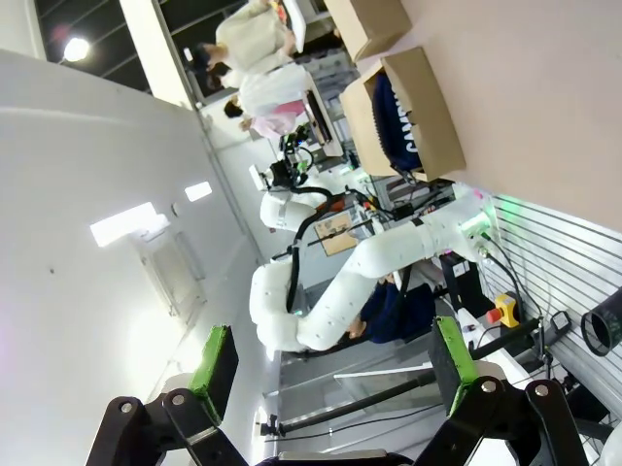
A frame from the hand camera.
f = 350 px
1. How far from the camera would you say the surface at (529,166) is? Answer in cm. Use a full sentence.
The surface at (529,166) has a depth from the camera of 41.5 cm.
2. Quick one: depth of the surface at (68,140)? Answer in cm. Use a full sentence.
The camera is separated from the surface at (68,140) by 209.9 cm.
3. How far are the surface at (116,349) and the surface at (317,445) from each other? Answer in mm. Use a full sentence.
The estimated distance from the surface at (317,445) to the surface at (116,349) is 2199 mm.
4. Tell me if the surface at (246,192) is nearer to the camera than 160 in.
no
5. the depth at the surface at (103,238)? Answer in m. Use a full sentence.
The surface at (103,238) lies at roughly 2.192 m from the camera.
